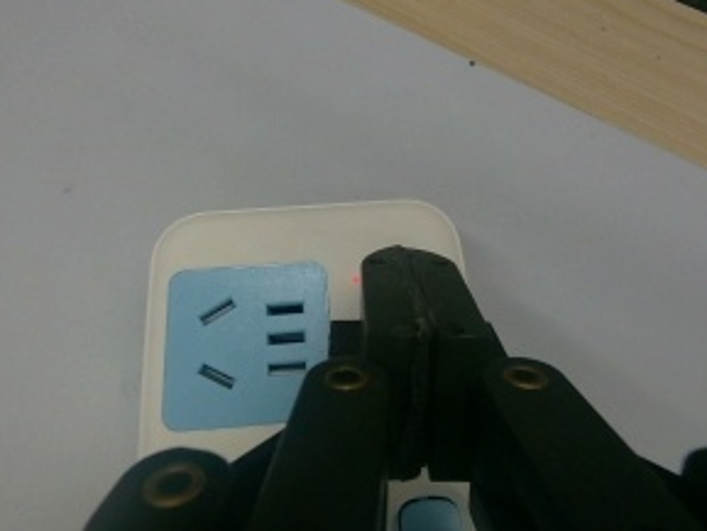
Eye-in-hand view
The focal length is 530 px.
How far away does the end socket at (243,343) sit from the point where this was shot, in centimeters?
10.9

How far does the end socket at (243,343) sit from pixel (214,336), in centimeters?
0.6

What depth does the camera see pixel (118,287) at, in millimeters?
146

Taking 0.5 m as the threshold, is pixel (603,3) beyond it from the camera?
No

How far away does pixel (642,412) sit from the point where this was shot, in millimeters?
134

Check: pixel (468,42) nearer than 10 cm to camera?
No

